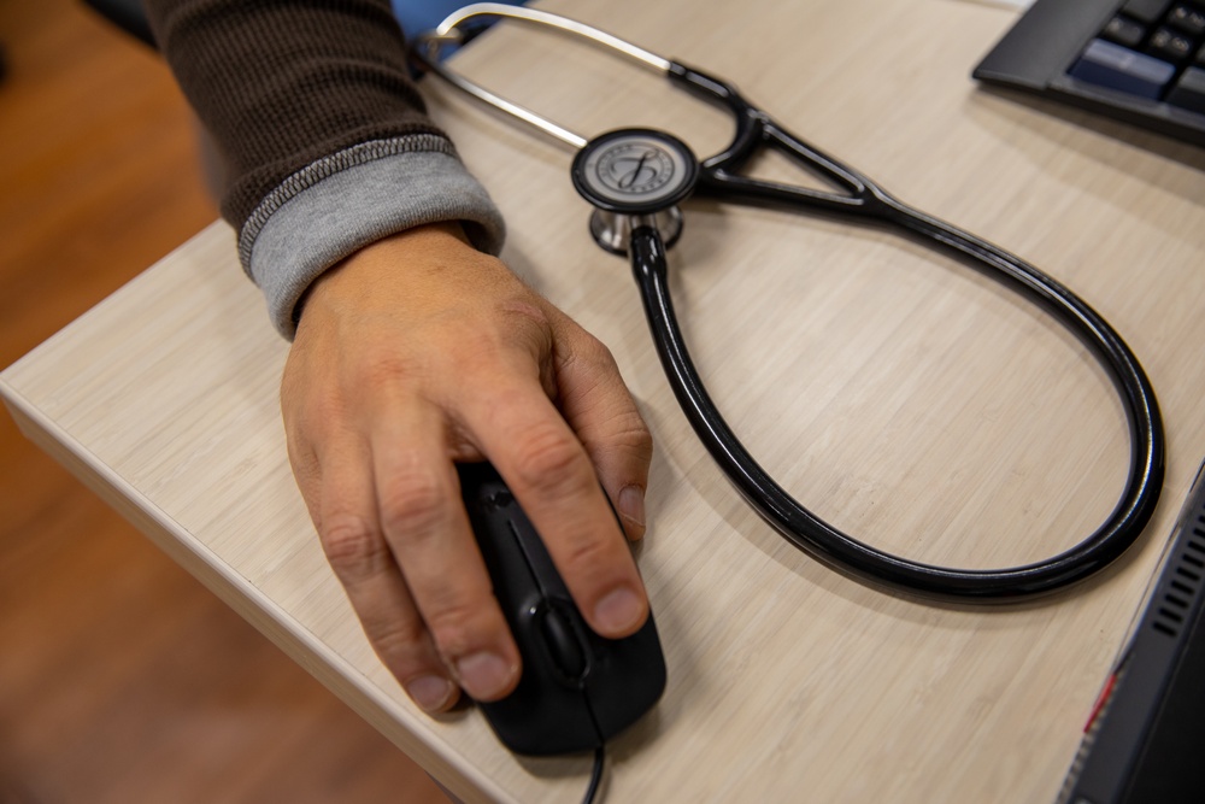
Can you tell if the black computer mouse located at (554, 639) is closer to the camera than the keyboard key located at (1122, 69)? Answer yes or no. Yes.
i need the depth for the point at (807, 123) It's 526 millimeters away.
What's the camera's distance to the point at (1011, 357)? Roughly 452 millimeters from the viewpoint.
